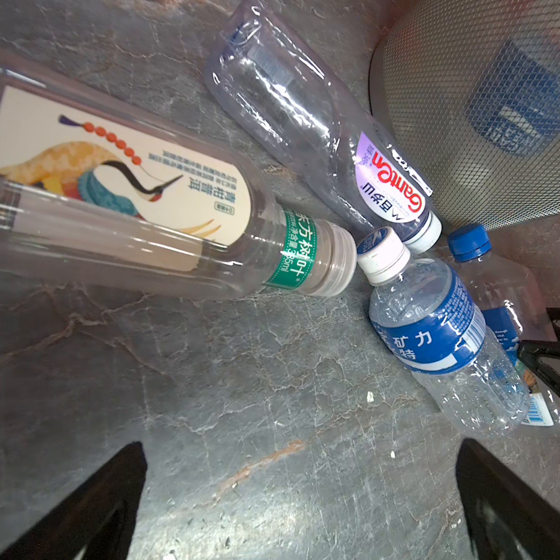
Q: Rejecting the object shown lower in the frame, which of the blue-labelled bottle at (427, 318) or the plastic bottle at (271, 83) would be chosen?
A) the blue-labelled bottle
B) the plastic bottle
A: B
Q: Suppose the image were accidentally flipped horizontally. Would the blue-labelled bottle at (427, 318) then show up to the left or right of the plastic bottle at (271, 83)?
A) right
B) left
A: B
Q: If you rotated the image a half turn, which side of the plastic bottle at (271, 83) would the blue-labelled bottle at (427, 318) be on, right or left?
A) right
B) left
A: B
